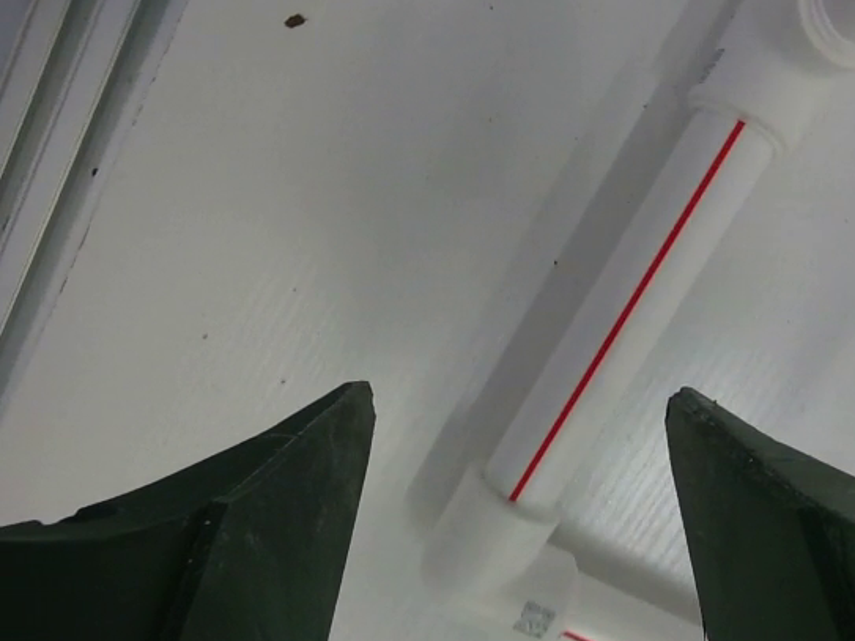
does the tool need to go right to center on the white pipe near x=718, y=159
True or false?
True
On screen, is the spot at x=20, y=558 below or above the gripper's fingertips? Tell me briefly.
The spot at x=20, y=558 appears below the gripper's fingertips in the shot.
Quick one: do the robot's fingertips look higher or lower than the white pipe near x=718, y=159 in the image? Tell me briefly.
The robot's fingertips are lower in the image.
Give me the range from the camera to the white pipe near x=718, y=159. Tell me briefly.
The depth is 17.1cm.
